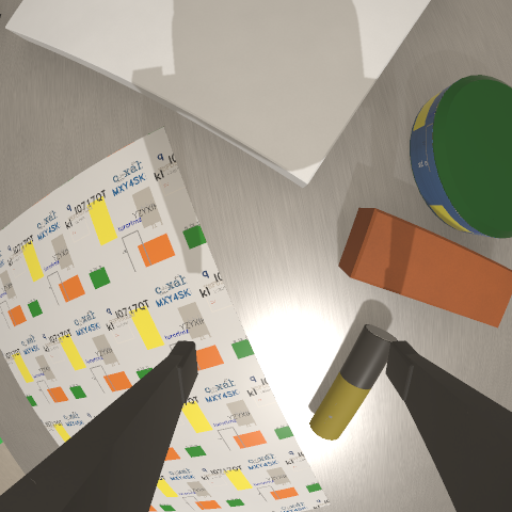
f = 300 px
| hand-frame displacement to the sheet of paper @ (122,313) | Left 9.8 centimetres, up 0.2 centimetres, forward 4.6 centimetres. |
| measured fingertip distance to the block @ (426,267) | 7.2 centimetres. |
| fingers to the can forward along the approach axis | 0.9 centimetres. |
| the battery separation from fingertips | 5.0 centimetres. |
